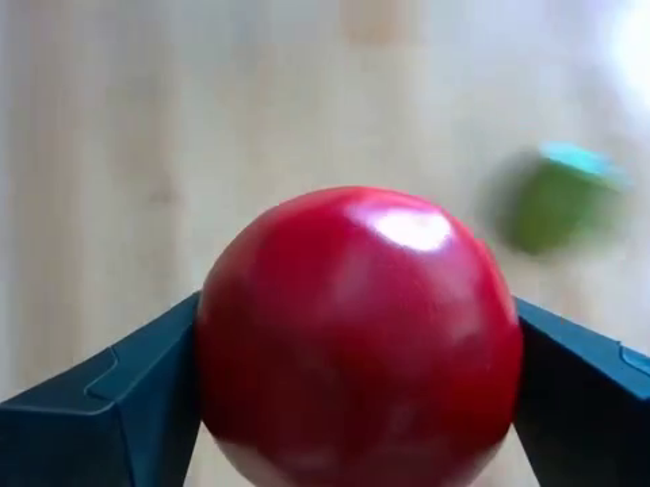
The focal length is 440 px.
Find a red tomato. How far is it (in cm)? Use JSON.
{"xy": [359, 345], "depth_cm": 6.6}
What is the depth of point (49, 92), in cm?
21.1
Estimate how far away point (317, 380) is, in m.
0.067
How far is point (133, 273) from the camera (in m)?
0.198
